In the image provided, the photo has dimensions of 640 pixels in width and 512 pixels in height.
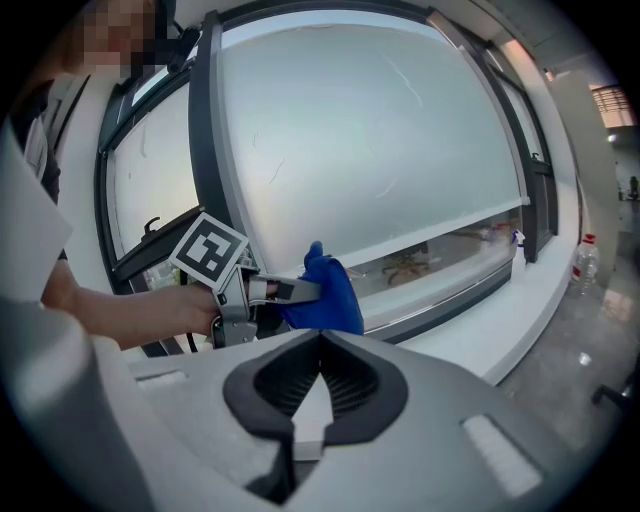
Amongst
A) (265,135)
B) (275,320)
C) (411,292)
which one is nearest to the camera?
(275,320)

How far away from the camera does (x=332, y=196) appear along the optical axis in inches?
19.06

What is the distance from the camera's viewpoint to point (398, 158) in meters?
0.462

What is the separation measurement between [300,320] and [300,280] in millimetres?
59

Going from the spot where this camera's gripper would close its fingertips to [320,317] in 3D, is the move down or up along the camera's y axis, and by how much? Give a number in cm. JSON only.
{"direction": "down", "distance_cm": 3.4}

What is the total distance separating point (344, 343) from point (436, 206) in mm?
654

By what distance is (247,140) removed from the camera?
431 millimetres

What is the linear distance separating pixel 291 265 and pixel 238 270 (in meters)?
0.387

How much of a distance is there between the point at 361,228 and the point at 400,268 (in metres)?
0.323

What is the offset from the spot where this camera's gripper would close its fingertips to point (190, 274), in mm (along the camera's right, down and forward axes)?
(-117, -35, 9)

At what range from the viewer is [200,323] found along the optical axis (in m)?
0.133

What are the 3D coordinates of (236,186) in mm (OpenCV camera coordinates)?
(-284, -229, 439)

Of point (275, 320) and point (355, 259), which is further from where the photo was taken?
point (355, 259)

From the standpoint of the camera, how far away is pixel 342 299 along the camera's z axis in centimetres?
19.7

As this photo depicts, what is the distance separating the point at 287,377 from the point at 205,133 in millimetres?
601

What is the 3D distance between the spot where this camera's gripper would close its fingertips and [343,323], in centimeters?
10.2

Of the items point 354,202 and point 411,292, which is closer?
point 354,202

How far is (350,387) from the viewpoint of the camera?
6.9 centimetres

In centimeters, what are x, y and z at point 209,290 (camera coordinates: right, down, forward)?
(-11.8, 3.7, 13.5)

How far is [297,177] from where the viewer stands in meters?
0.467

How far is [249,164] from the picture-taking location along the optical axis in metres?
0.450

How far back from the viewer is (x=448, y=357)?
1.243ft

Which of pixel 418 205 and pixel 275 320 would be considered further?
pixel 418 205

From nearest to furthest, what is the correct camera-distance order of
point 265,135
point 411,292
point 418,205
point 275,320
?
point 275,320 → point 265,135 → point 418,205 → point 411,292

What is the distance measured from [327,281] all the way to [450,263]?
831mm

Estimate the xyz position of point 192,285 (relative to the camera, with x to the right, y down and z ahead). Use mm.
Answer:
(-144, 34, 136)

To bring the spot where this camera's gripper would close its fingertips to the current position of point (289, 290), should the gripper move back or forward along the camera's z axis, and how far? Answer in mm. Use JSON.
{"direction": "forward", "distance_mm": 73}
